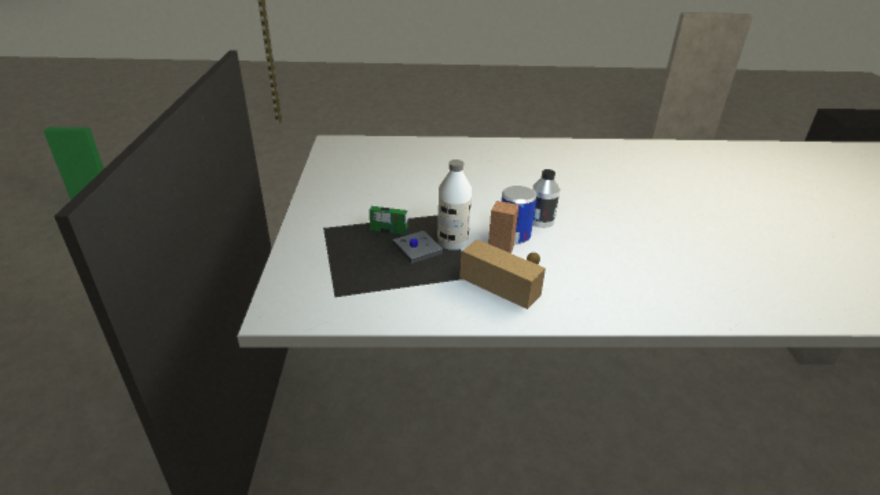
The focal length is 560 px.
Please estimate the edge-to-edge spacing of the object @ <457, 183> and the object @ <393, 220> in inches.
3 inches.
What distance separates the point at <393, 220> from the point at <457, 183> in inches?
7 inches.
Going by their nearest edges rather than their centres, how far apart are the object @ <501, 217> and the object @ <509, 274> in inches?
2 inches.
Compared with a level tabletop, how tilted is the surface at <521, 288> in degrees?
90 deg.
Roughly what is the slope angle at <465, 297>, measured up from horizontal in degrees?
0 deg.
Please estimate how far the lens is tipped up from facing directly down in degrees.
56 deg.
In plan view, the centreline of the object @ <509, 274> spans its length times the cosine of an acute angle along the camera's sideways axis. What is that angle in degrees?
37 deg.
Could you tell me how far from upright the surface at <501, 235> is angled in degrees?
0 deg.
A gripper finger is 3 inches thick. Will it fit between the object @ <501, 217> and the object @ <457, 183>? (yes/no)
No.
